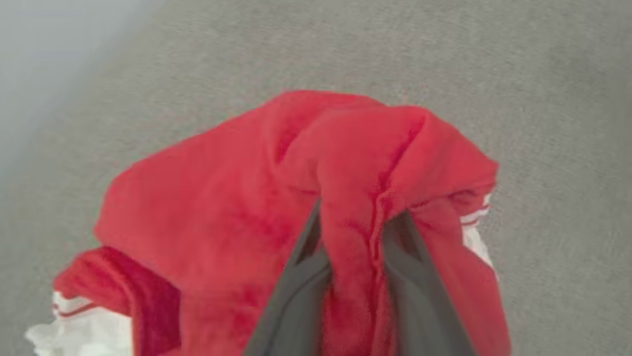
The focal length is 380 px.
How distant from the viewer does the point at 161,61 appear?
0.33 m

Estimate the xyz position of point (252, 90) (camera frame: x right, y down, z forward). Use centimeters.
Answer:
(-4.8, -6.6, 29.8)

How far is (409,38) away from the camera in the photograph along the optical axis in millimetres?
289

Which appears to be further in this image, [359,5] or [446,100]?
[359,5]

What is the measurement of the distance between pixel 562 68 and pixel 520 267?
15.8 cm

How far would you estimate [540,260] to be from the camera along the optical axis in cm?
21.9

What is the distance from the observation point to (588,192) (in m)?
0.23

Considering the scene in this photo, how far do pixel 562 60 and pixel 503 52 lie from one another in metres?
0.05

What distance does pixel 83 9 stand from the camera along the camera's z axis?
46.5 cm

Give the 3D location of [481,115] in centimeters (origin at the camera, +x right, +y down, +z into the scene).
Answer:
(11.7, -4.5, 25.6)

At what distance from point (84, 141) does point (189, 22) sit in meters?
0.13

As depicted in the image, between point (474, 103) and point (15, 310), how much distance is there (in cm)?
34.3

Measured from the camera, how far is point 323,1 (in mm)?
319

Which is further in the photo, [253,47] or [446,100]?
[253,47]

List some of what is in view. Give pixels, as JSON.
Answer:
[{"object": "garment", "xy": [209, 213]}]

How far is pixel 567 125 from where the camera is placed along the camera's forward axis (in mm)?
246

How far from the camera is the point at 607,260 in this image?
21.5 centimetres

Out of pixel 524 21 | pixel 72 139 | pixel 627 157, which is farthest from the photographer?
pixel 72 139
